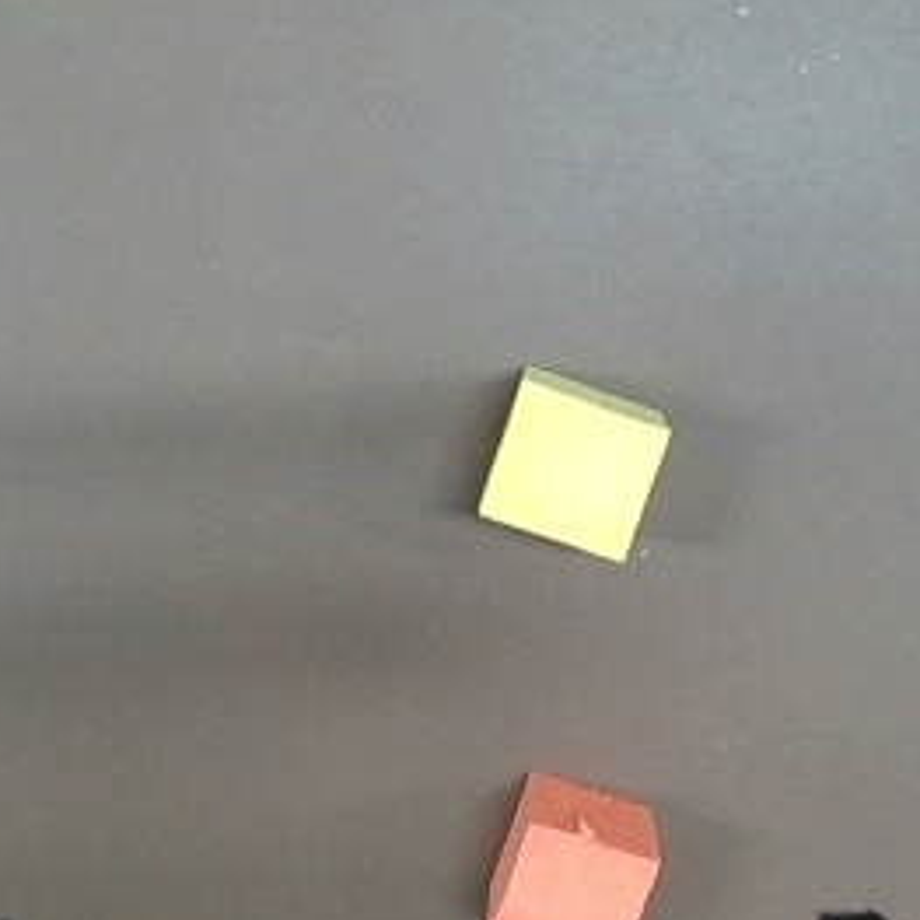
Before I do anything, I need to know how wide the stray yellow cube near (578, 456) is. I need it in millimetres.
~60 millimeters.
The stray yellow cube near (578, 456) from the orange cube near (578, 865), distance, in millimetres?
~176 millimeters.
